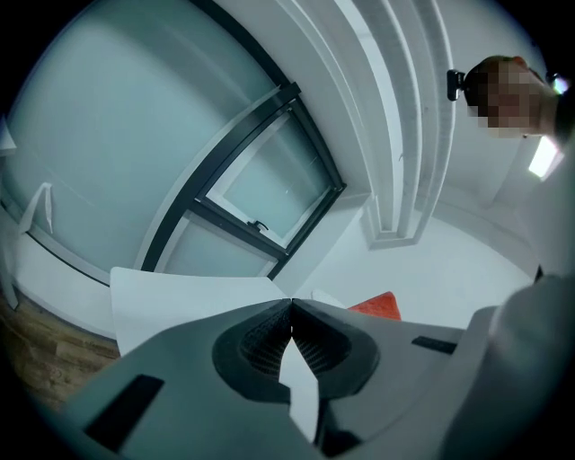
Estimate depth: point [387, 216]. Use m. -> About 1.4 m from the camera.
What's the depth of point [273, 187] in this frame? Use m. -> 0.9 m from the camera.
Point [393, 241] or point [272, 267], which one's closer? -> Point [272, 267] is the nearer one.
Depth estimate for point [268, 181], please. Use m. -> It's roughly 0.8 m from the lens.
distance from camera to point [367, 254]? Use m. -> Maybe 1.6 m.
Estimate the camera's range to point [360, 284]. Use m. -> It's about 1.5 m away.
